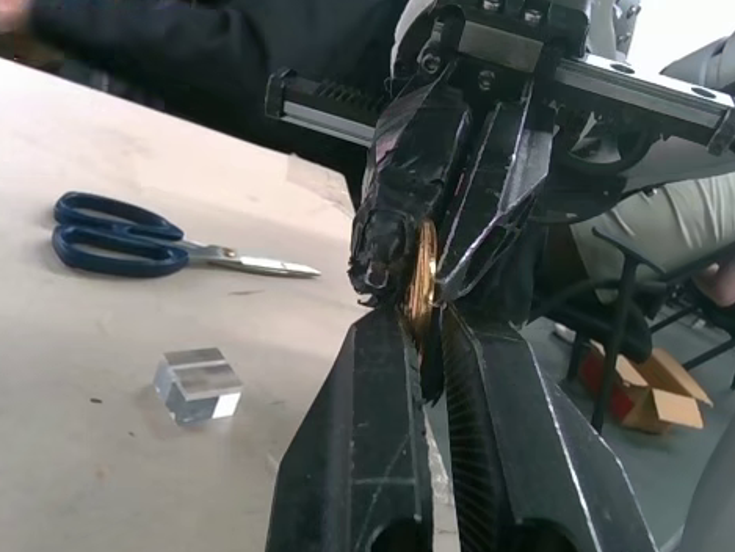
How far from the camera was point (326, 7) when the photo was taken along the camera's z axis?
81.7 centimetres

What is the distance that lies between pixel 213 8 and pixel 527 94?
0.785 meters

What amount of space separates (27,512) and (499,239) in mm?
185

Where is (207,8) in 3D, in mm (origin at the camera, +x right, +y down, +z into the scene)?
(-212, -356, 827)

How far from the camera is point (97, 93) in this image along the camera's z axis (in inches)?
23.25

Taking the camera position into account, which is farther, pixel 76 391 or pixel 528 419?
pixel 76 391

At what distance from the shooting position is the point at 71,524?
0.667 ft

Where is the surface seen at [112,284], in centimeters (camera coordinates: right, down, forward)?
(-13.9, 0.5, 33.6)

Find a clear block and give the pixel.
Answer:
(195,384)

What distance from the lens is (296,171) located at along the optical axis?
2.110ft

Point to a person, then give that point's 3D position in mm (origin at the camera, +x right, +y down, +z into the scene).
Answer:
(270, 18), at (-127, -338, 816)

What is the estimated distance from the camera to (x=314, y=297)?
1.358 ft

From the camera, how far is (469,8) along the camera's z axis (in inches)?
6.06

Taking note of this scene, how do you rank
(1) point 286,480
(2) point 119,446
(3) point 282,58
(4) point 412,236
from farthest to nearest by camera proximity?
(3) point 282,58 → (2) point 119,446 → (4) point 412,236 → (1) point 286,480

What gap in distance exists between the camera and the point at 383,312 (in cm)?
8.4

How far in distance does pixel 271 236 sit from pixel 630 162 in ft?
0.970

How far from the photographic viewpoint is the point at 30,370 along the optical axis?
25.8 centimetres

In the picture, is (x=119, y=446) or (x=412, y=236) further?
(x=119, y=446)

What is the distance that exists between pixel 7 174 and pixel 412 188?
369mm
